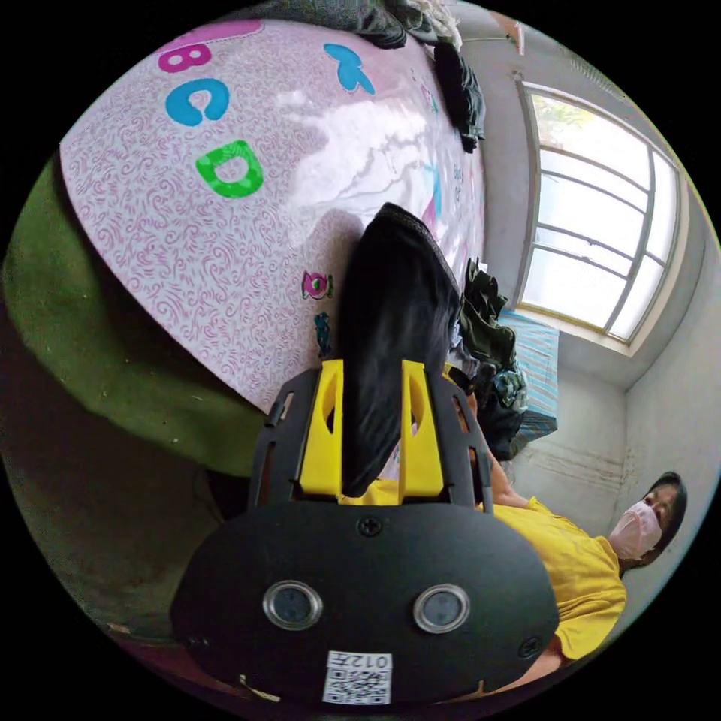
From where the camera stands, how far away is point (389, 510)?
0.050 m

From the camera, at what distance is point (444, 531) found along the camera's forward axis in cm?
4.4

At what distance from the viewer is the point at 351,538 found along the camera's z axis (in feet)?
0.142

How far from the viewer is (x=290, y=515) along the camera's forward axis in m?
0.048

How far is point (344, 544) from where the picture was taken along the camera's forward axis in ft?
0.139

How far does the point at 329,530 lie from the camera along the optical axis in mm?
45

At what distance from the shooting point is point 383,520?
0.048 meters

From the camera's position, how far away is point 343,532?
45 millimetres
